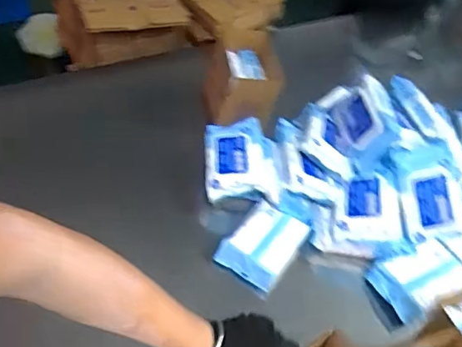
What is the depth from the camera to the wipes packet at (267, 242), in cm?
87.7
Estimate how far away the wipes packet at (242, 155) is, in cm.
95.7
